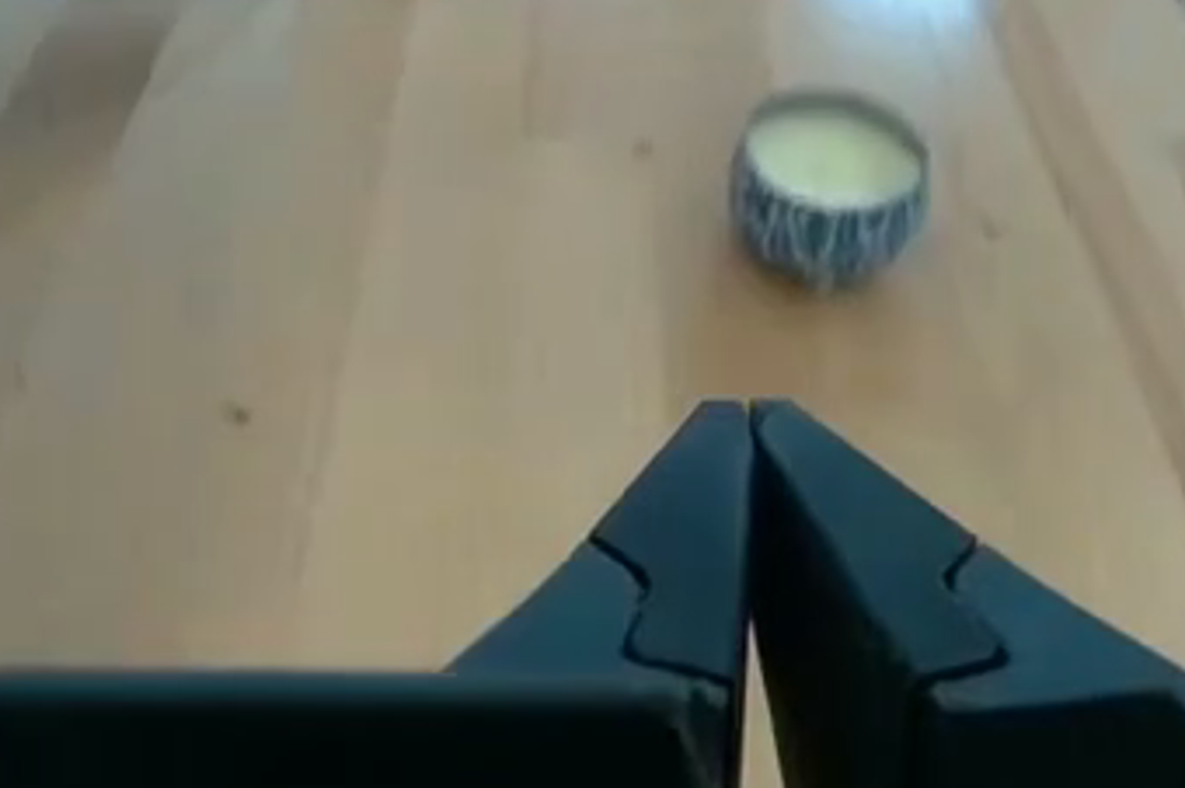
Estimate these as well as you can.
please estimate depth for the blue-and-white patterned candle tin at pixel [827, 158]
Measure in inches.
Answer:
About 14.1 in
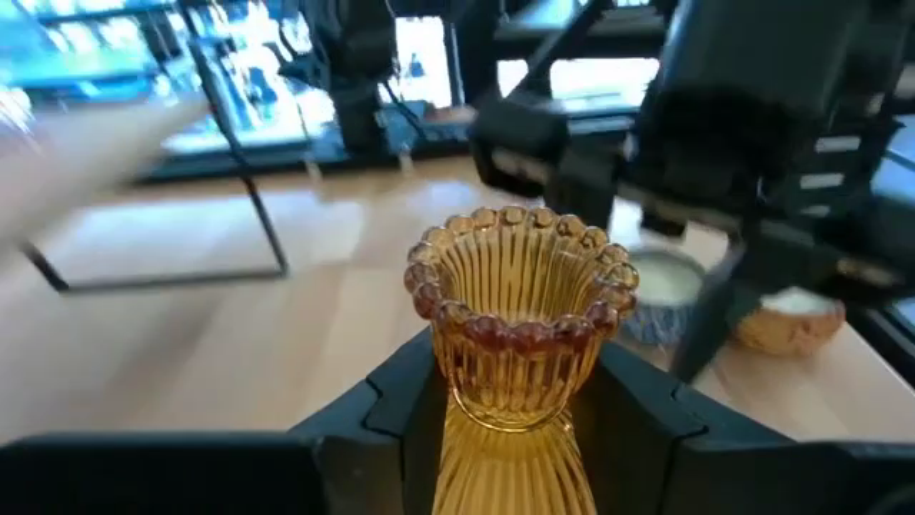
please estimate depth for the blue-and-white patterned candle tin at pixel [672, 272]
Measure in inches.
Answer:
About 11.0 in
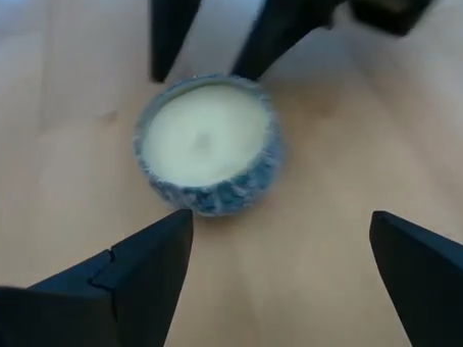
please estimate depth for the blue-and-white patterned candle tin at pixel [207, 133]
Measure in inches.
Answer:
About 5.5 in
